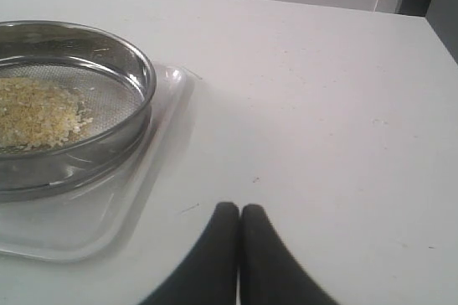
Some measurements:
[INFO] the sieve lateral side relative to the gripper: left
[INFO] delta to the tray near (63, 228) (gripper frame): left by 123 mm, down by 98 mm, forward by 150 mm
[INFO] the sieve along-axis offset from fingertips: 327 mm
